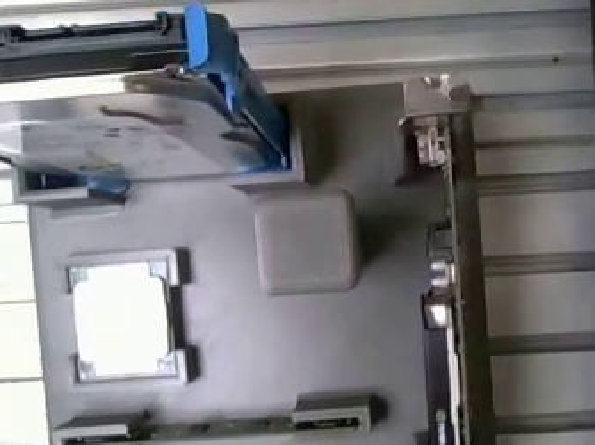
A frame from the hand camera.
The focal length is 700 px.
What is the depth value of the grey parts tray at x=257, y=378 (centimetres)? 33.7 centimetres.
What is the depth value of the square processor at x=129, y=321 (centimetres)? 33.3 centimetres.
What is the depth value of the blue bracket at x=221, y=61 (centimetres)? 19.0 centimetres.
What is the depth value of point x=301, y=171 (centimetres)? 30.1 centimetres.
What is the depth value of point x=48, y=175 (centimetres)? 32.6 centimetres.
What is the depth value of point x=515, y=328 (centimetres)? 33.2 centimetres.
